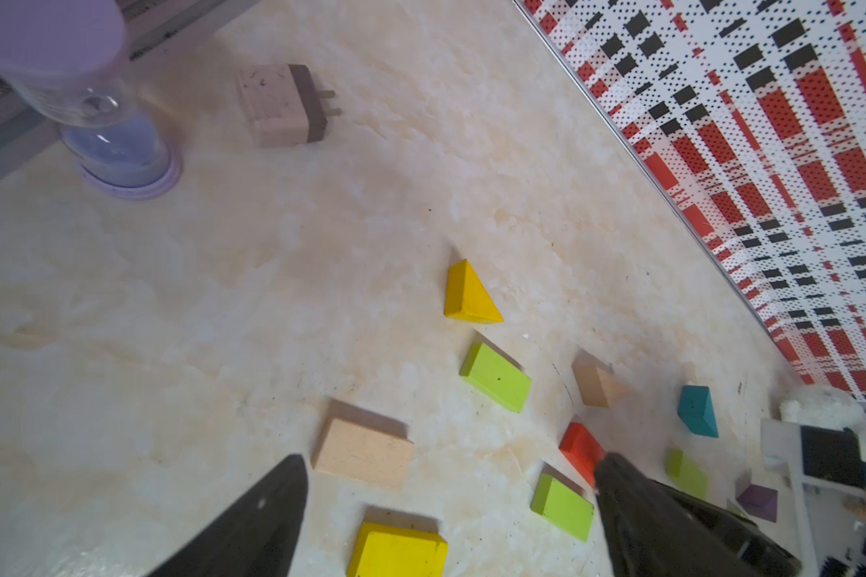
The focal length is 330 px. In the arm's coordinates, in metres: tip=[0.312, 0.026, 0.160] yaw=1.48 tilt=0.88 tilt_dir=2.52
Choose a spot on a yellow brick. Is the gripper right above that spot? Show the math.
Yellow brick: pixel (395, 554)
Going straight down, the gripper lands at: (340, 423)
Offset right in the image ≈ 0.041 m
Offset up in the image ≈ -0.076 m
Image right, in the arm's axes = (cos(yaw), sin(yaw)) = (cos(1.48), sin(1.48)) = (0.091, 0.996)
Image up, in the arm's axes = (-sin(yaw), cos(yaw)) = (-0.996, 0.091)
Move = offset right · image right + offset up · image up = 0.041 · (0.091, 0.996) + (-0.076) · (-0.996, 0.091) = (0.079, 0.034) m
New position = tip + move = (0.312, 0.026) + (0.079, 0.034) = (0.391, 0.060) m
Length of the move = √(0.079² + 0.034²) = 0.086 m
Lined up (within 0.02 m)? 0.086 ≥ 0.02, so no
